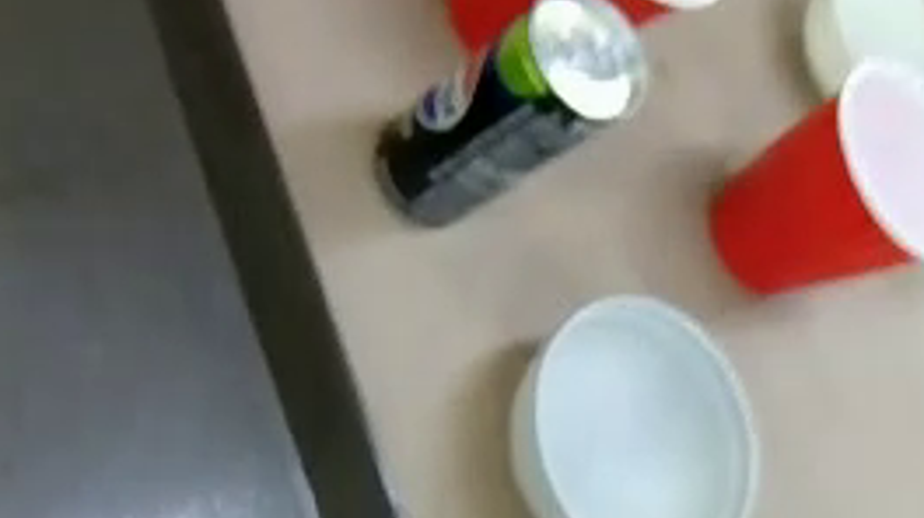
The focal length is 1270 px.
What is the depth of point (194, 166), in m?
0.463
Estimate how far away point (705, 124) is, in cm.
63.6
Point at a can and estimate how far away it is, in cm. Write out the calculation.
Location: (561, 71)
Edge pixels: (467, 62), (551, 160)
Span in pixels = sqrt((551 - 467)**2 + (160 - 62)**2) = 129 px
True span ~ 4.7 cm
Distance = focal length * true span / span in pixels = 1270 * 4.7 / 129 = 46.3 cm
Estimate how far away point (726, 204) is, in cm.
60.6
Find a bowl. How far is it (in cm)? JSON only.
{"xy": [631, 414], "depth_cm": 51.6}
